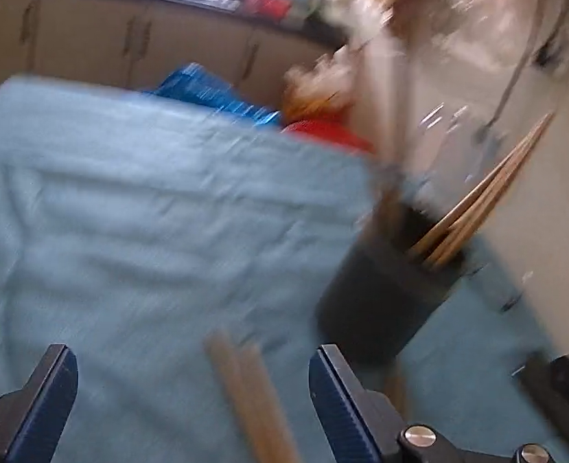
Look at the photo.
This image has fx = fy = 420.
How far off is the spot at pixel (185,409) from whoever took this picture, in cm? 21.2 cm
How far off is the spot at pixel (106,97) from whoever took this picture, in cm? 50.7 cm
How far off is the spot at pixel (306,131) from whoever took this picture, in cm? 101.2 cm
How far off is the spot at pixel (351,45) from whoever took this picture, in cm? 136.7 cm
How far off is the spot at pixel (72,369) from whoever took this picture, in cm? 10.0 cm
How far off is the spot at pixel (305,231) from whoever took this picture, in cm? 40.9 cm
